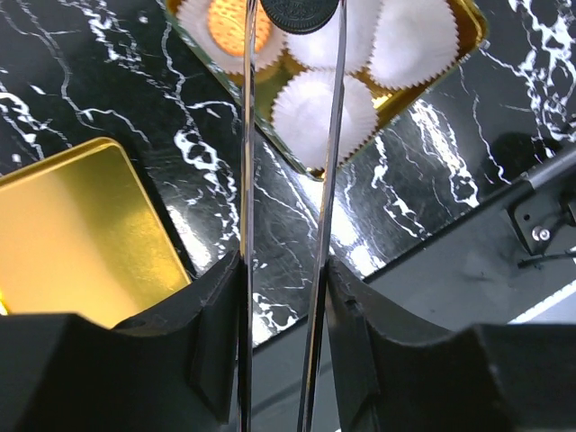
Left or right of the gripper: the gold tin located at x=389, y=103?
right
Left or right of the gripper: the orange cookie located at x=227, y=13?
left
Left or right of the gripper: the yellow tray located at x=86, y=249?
left
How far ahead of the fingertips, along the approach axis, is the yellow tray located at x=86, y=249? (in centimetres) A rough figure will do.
9
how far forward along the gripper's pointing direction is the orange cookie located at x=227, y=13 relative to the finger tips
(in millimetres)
209
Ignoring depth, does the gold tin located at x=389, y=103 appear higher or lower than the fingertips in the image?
higher
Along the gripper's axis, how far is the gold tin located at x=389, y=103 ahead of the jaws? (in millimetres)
174
